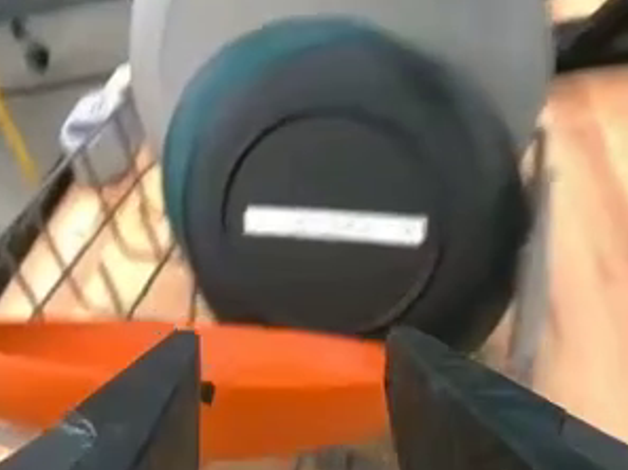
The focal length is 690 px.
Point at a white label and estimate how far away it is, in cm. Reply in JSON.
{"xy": [385, 229], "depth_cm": 34.2}
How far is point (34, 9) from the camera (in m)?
2.831
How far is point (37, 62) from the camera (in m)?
3.350
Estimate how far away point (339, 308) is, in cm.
35.7
